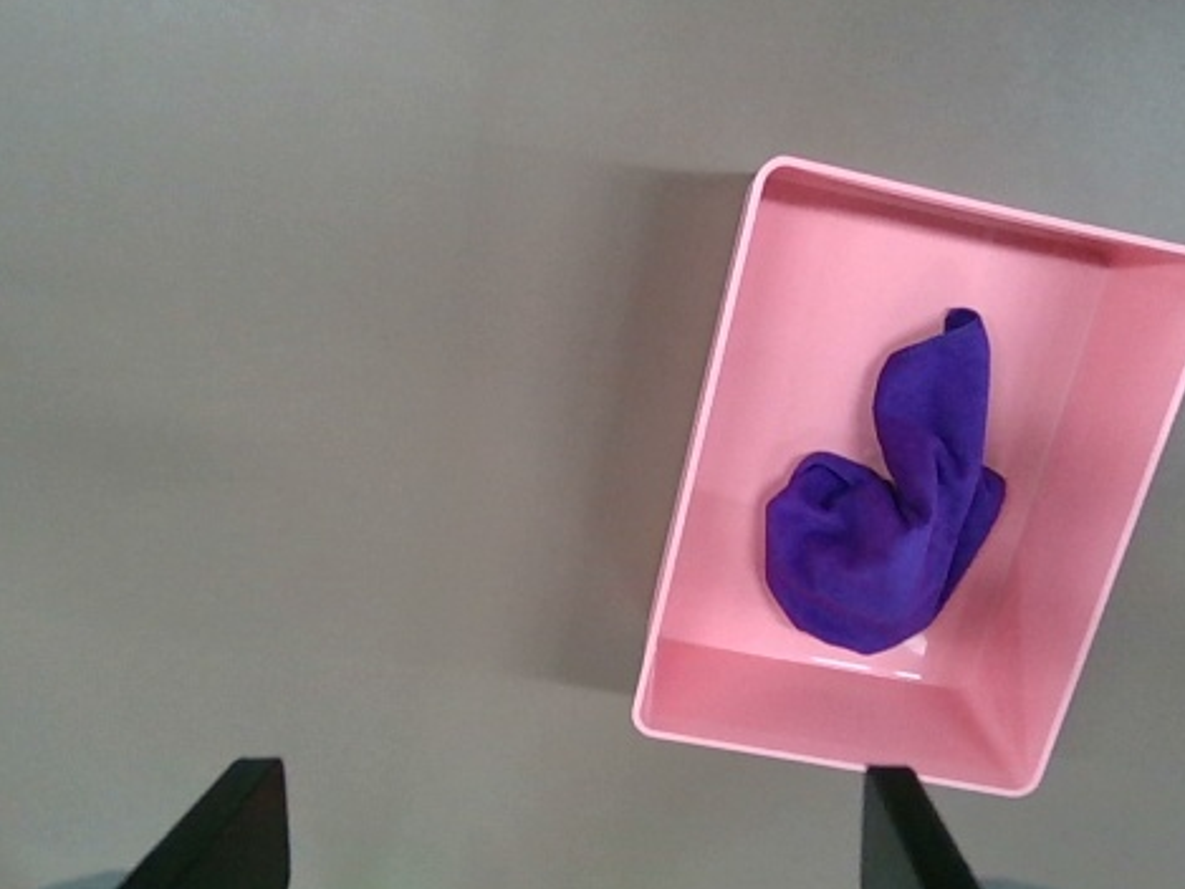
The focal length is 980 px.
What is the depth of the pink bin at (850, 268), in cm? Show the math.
Actual span ~ 24.9 cm
Opposite edges: (693, 439), (1127, 539)
Span in pixels = sqrt((1127 - 693)**2 + (539 - 439)**2) = 445 px
Distance = focal length * actual span / span in pixels = 980 * 24.9 / 445 = 54.8 cm
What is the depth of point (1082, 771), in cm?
67.8
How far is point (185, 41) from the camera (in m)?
0.533
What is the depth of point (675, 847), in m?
0.691
